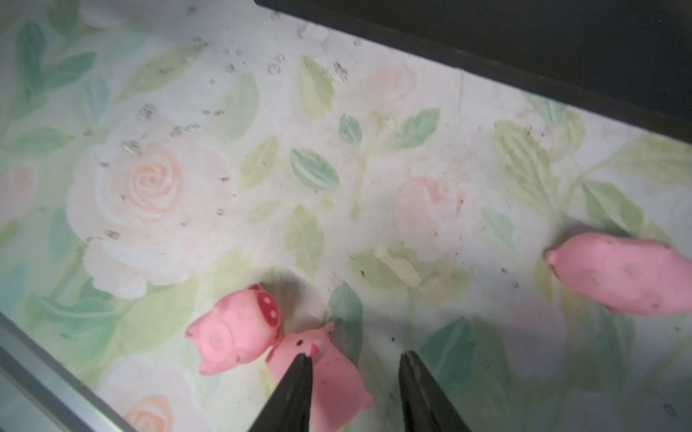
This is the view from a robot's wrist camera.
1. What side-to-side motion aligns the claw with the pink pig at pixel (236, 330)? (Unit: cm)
5.2 cm to the left
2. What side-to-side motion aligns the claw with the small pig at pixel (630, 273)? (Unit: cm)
12.1 cm to the right
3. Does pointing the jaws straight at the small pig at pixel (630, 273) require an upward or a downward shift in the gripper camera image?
up
